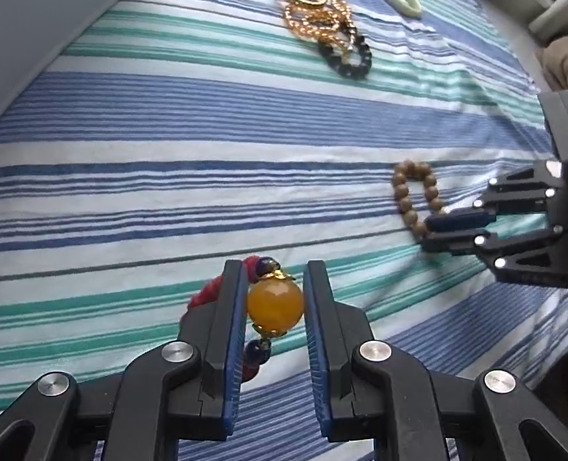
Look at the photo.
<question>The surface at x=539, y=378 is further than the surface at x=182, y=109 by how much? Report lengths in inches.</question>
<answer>The gap is 3 inches.</answer>
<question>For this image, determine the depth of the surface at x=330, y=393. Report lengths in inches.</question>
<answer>3 inches, roughly.</answer>
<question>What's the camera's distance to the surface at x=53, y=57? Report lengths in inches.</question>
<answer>It's roughly 8 inches from the lens.</answer>
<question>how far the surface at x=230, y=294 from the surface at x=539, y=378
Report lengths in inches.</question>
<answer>approx 15 inches</answer>
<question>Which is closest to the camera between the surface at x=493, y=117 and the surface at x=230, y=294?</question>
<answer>The surface at x=230, y=294 is in front.</answer>
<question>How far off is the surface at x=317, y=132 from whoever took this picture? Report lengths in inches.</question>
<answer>Depth: 12 inches.</answer>
